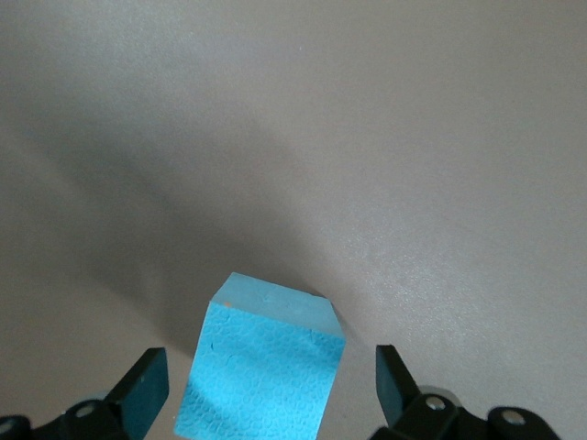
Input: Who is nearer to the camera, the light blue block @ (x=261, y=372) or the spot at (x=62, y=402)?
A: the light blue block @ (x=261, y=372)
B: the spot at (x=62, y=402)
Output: A
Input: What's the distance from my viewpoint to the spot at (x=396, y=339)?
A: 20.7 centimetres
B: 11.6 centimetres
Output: A
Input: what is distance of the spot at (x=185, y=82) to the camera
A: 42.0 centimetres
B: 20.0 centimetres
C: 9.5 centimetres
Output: B
